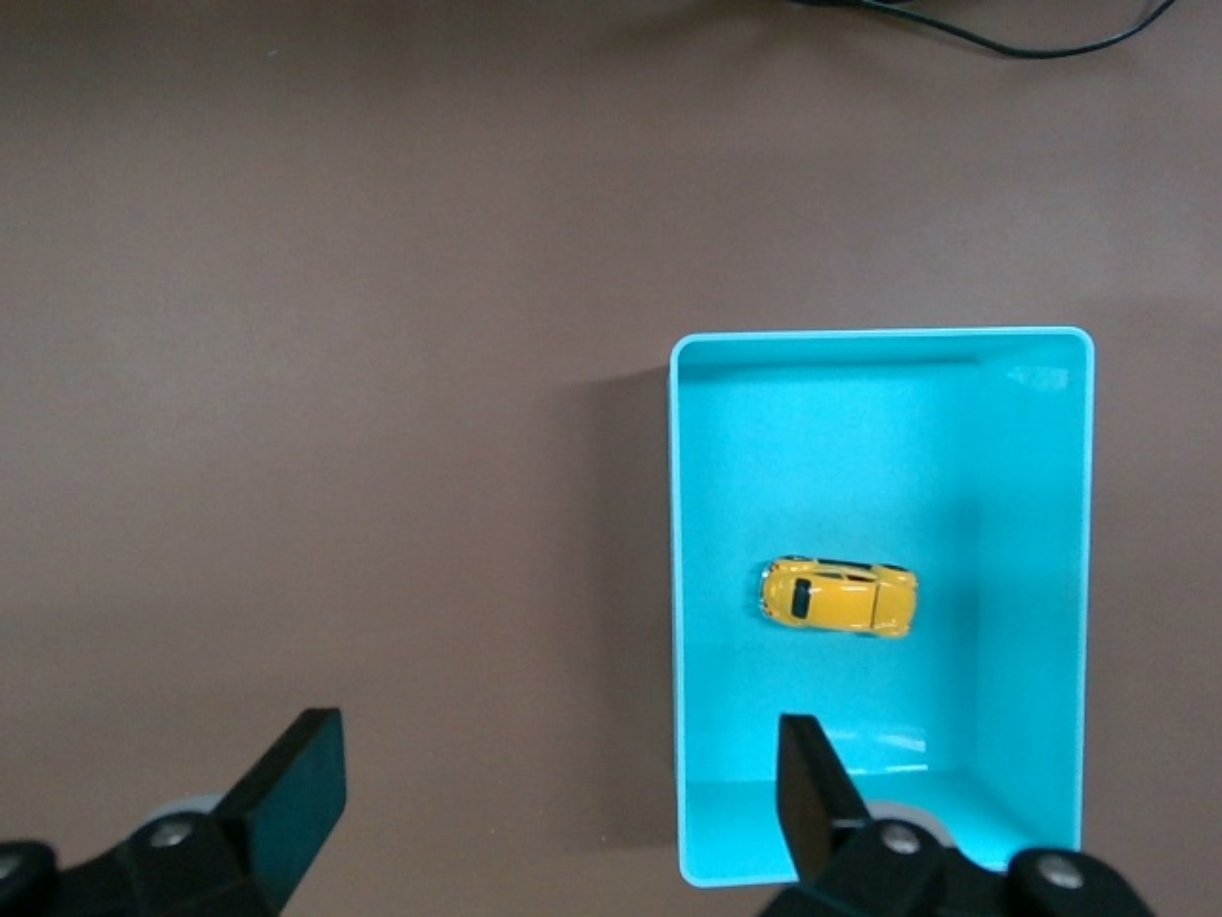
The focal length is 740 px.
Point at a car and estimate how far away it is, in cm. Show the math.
Location: (839, 597)
Endpoints: (760, 589), (914, 604)
Size in pixels = √((914 - 760)² + (604 - 589)²) = 155 px
Real size ≈ 10.3 cm
Distance from the camera = focal length × real size / size in pixels = 740 × 10.3 / 155 = 49.2 cm
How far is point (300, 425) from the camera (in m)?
0.50
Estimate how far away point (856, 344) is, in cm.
44.7
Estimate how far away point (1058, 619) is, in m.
0.45
